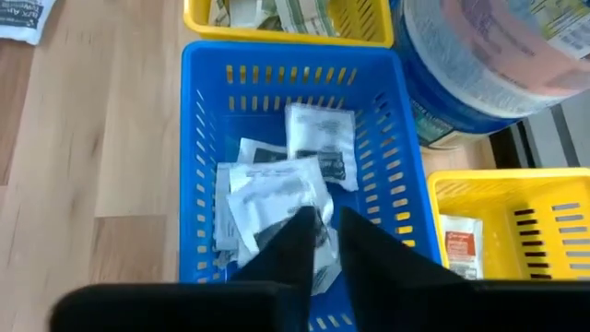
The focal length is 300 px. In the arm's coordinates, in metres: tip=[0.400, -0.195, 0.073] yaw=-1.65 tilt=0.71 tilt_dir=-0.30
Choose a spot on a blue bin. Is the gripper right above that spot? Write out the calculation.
Blue bin: at (204, 138)
Going straight down, the gripper lands at: (293, 237)
Gap right in the image ≈ -0.053 m
Gap up in the image ≈ 0.044 m
Image right, in the arm's axes = (cos(yaw), sin(yaw)) = (cos(-1.65), sin(-1.65)) = (-0.079, -0.997)
Image up, in the arm's axes = (-sin(yaw), cos(yaw)) = (0.997, -0.079)
Move = gap right × image right + gap up × image up = -0.053 × (-0.079, -0.997) + 0.044 × (0.997, -0.079) = (0.048, 0.049) m
Target = tip + move = (0.400, -0.195) + (0.048, 0.049) = (0.448, -0.146) m
Distance to move = √(0.048² + 0.049²) = 0.069 m
Lined up (within 0.02 m)? 0.069 ≥ 0.02, so no
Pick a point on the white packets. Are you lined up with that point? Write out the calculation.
White packets: at (276, 188)
Going straight down, the gripper lands at: (293, 237)
Gap right in the image ≈ -0.015 m
Gap up in the image ≈ 0.021 m
Image right, in the arm's axes = (cos(yaw), sin(yaw)) = (cos(-1.65), sin(-1.65)) = (-0.079, -0.997)
Image up, in the arm's axes = (-sin(yaw), cos(yaw)) = (0.997, -0.079)
Move = gap right × image right + gap up × image up = -0.015 × (-0.079, -0.997) + 0.021 × (0.997, -0.079) = (0.022, 0.013) m
Target = tip + move = (0.400, -0.195) + (0.022, 0.013) = (0.422, -0.182) m
Distance to move = √(0.022² + 0.013²) = 0.026 m
Lined up (within 0.02 m)? 0.026 ≥ 0.02, so no
